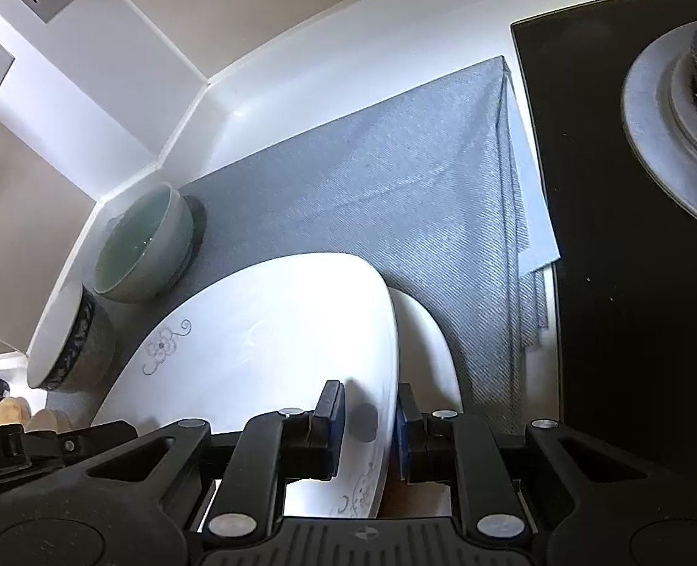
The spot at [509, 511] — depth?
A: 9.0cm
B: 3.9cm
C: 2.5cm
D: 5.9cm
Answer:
D
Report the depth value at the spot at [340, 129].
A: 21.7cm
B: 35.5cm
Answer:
B
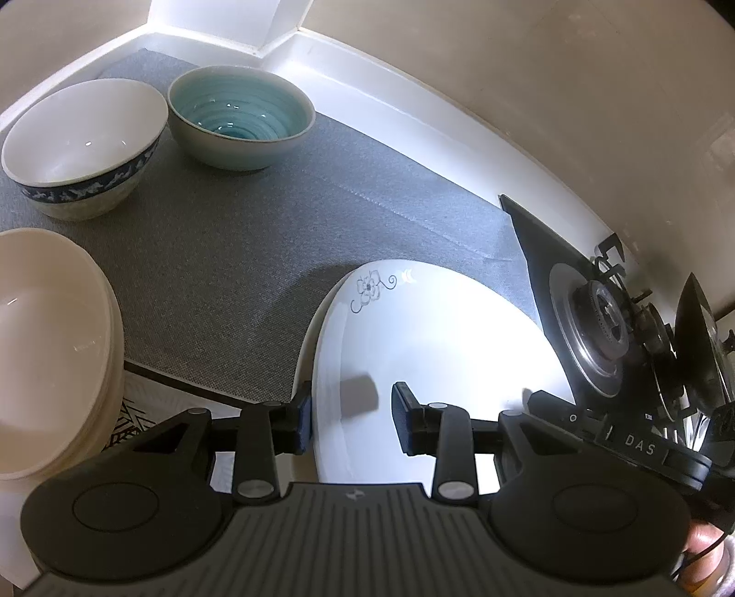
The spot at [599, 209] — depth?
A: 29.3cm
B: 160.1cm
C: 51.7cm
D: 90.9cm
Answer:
C
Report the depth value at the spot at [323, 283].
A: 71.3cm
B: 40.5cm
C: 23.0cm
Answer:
C
